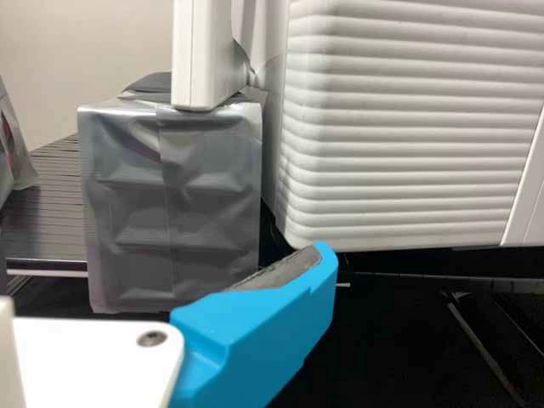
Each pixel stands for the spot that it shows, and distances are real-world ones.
The straight-line distance between pixel (379, 118) and pixel (279, 75) is 63 mm.
The straight-line distance between pixel (9, 60) and pixel (419, 116) is 970 mm.
In this image, the depth of pixel (379, 118) is roughly 177 mm.
The estimated depth of pixel (446, 89) from the camera is 176 mm.
Of the two, pixel (240, 188) and pixel (9, 60), the one nearest the camera is pixel (240, 188).
Pixel (279, 75) lies at roughly 205 mm from the camera.
